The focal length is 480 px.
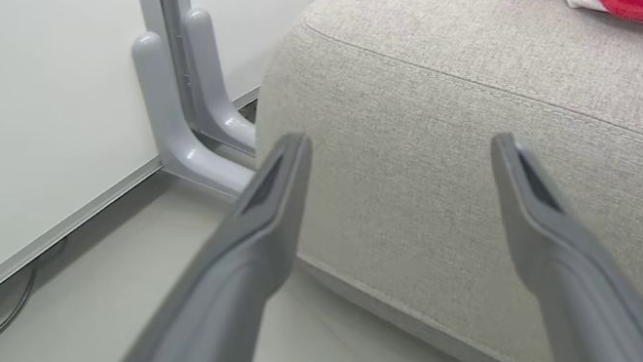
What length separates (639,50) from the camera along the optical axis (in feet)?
0.88

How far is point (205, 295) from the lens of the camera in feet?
0.25

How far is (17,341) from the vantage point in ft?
1.87

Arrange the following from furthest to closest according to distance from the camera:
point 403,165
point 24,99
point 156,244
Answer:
1. point 156,244
2. point 24,99
3. point 403,165

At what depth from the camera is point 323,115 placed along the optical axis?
1.176 ft

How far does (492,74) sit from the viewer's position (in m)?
0.29

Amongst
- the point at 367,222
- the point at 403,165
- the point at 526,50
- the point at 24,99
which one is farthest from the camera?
the point at 24,99

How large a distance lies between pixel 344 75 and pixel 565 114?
15.6cm

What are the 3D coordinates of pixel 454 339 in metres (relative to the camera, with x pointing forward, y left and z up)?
(0.412, -0.113, -0.134)

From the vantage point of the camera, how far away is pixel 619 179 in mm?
247

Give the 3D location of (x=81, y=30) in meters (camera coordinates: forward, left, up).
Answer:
(0.503, 0.236, 0.150)

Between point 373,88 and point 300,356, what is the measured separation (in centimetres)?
32.0

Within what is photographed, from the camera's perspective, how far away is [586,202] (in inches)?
10.25

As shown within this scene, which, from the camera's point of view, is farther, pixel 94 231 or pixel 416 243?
pixel 94 231

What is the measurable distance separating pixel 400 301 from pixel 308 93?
193mm

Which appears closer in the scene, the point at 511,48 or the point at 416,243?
the point at 511,48

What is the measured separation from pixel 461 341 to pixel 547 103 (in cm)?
22.4

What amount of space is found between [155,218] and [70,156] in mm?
161

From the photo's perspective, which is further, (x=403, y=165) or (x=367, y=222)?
(x=367, y=222)

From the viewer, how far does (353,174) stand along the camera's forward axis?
0.36 metres

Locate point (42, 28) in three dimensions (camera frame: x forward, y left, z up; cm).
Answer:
(47.3, 25.6, 14.2)

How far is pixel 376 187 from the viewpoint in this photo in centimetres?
35.4

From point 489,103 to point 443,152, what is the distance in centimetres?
4.4
